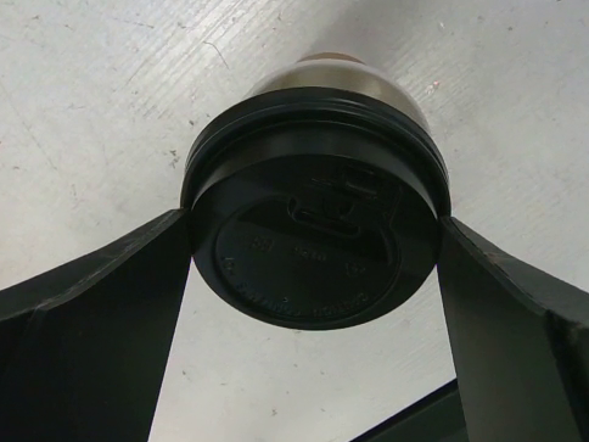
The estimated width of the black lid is 75 millimetres.
